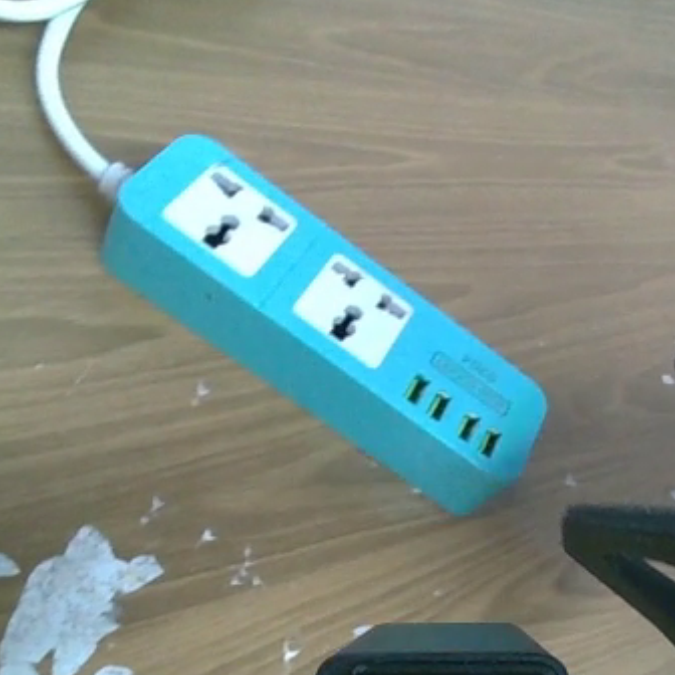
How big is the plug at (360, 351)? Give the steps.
Physical size ≈ 15.7 cm
Edges: (128, 181), (522, 470)
Apparent size = √((522 − 128)² + (470 − 181)²) = 489 px
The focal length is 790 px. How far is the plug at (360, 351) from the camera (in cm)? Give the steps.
Depth = focal length × physical size ÷ apparent size = 790 × 15.7 ÷ 489 = 25.4 cm
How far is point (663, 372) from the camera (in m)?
0.39
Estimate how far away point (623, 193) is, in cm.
43.7
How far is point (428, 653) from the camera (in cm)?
7.9
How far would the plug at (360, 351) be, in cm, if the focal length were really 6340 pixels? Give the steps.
Depth = focal length × physical size ÷ apparent size = 6340 × 15.7 ÷ 489 = 203.6 cm
